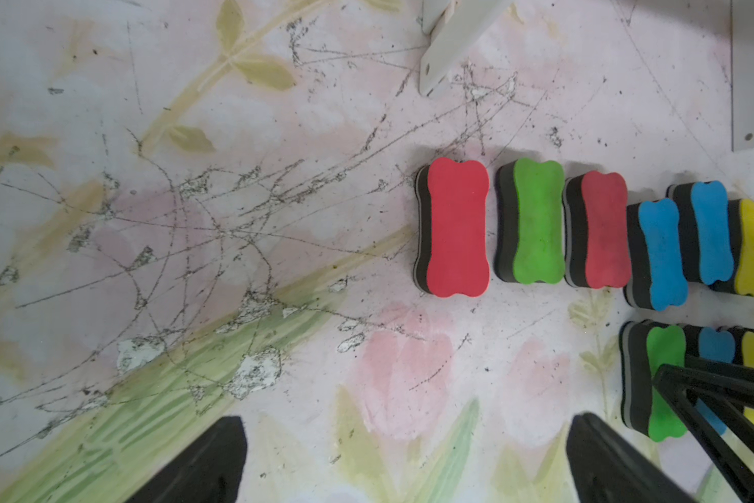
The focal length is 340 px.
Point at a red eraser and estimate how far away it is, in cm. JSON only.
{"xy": [459, 183], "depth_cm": 19.0}
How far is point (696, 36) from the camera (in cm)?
28.4
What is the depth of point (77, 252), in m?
0.153
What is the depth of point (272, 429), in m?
0.175
